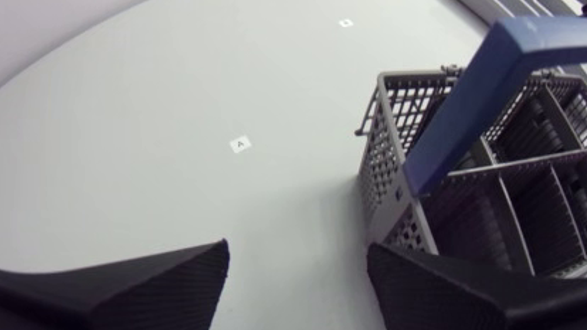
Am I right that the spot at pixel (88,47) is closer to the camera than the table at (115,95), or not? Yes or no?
No.
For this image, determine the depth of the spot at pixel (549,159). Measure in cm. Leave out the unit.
15.9
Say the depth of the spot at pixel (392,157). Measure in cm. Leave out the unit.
18.0
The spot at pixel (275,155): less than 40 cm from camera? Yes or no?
Yes.
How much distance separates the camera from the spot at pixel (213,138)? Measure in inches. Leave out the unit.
12.2
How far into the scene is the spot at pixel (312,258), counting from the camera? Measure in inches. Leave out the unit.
9.7
